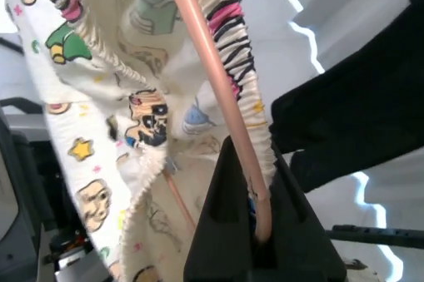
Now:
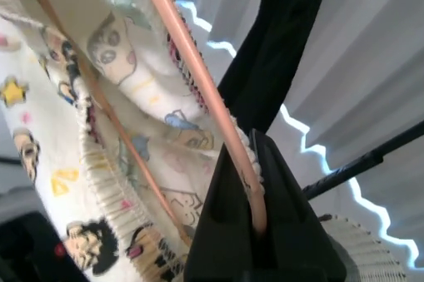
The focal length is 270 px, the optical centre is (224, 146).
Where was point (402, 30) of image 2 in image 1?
out of view
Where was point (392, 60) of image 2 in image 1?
out of view
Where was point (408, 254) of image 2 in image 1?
out of view
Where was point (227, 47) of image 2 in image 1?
[309, 35]
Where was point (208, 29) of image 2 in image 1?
[298, 9]
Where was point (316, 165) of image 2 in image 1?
[351, 192]
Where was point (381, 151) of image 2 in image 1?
out of view
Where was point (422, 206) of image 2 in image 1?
out of view
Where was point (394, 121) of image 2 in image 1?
out of view
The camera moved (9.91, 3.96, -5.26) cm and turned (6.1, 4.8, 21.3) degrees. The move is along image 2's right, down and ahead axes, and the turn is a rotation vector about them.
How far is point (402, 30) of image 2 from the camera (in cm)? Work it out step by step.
Match in image 1: out of view, so can't triangulate
Depth: about 92.3 cm
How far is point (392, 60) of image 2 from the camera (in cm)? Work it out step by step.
Match in image 1: out of view, so can't triangulate
Depth: about 99.2 cm
